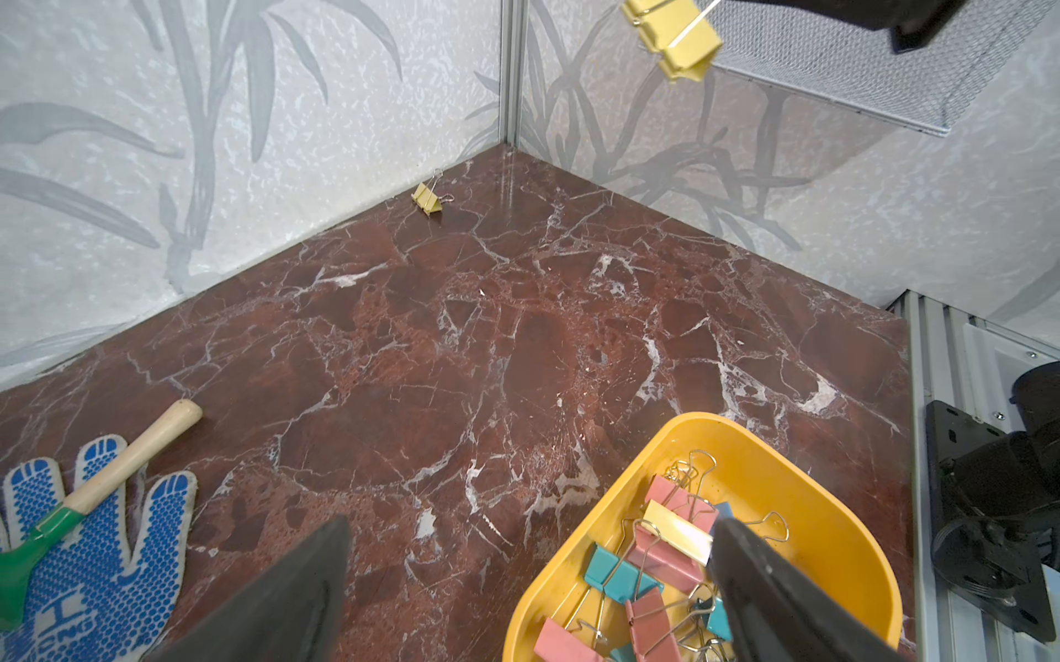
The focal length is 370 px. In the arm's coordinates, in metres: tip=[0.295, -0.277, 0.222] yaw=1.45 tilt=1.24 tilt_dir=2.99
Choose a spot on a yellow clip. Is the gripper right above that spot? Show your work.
Yellow clip: at (686, 539)
Going straight down, the gripper lands at: (506, 632)
Error right in the picture ≈ 0.133 m
Error up in the picture ≈ 0.057 m
Picture right, in the arm's axes = (cos(yaw), sin(yaw)) = (cos(1.45), sin(1.45)) = (0.121, 0.993)
Picture up, in the arm's axes = (-sin(yaw), cos(yaw)) = (-0.993, 0.121)
Move = error right · picture right + error up · picture up = 0.133 · (0.121, 0.993) + 0.057 · (-0.993, 0.121) = (-0.041, 0.139) m
Goal = tip + move = (0.295, -0.277) + (-0.041, 0.139) = (0.254, -0.138) m
Distance to move = √((-0.041)² + 0.139²) = 0.145 m
Lined up (within 0.02 m)? 0.145 ≥ 0.02, so no
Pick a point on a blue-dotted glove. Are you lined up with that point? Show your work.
Blue-dotted glove: at (101, 598)
Going straight down, the gripper lands at: (506, 632)
Error right in the picture ≈ -0.259 m
Error up in the picture ≈ 0.021 m
Picture right, in the arm's axes = (cos(yaw), sin(yaw)) = (cos(1.45), sin(1.45)) = (0.121, 0.993)
Picture up, in the arm's axes = (-sin(yaw), cos(yaw)) = (-0.993, 0.121)
Move = error right · picture right + error up · picture up = -0.259 · (0.121, 0.993) + 0.021 · (-0.993, 0.121) = (-0.052, -0.255) m
Goal = tip + move = (0.295, -0.277) + (-0.052, -0.255) = (0.243, -0.532) m
Distance to move = √((-0.052)² + (-0.255)²) = 0.260 m
Lined up (within 0.02 m)? 0.260 ≥ 0.02, so no
